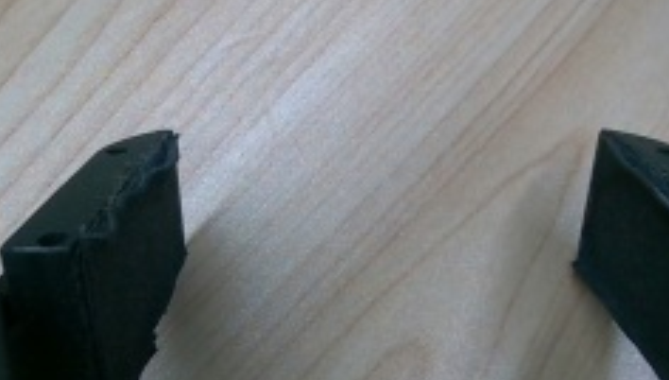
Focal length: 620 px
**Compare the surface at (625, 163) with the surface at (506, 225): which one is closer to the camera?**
the surface at (625, 163)

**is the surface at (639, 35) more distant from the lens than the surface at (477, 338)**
yes

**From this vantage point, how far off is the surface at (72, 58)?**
121 millimeters

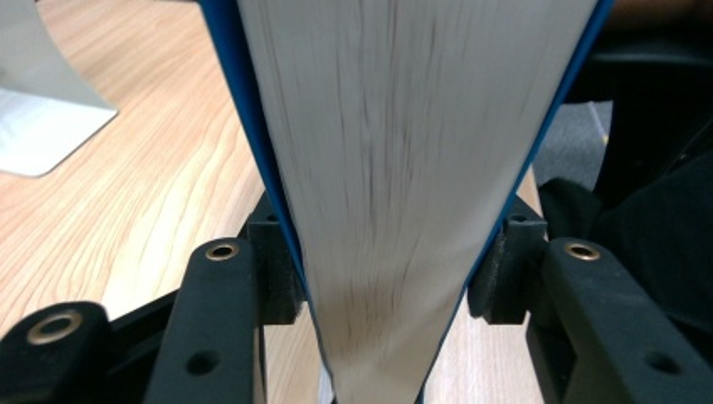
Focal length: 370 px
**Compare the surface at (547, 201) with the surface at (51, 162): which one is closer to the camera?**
the surface at (51, 162)

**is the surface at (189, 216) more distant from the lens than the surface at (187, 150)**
no

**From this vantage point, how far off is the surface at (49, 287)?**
201 millimeters

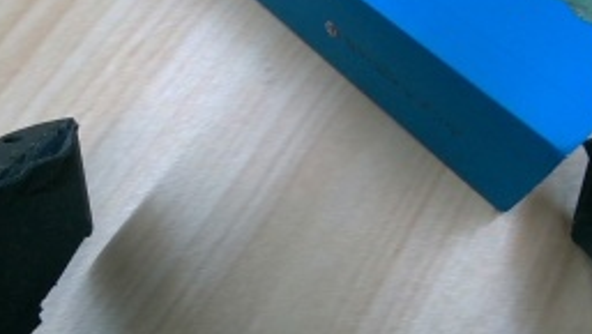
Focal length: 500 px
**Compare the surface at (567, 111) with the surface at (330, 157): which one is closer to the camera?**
the surface at (567, 111)

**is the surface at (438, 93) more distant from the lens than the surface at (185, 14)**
no

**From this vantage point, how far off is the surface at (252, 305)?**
94 millimeters

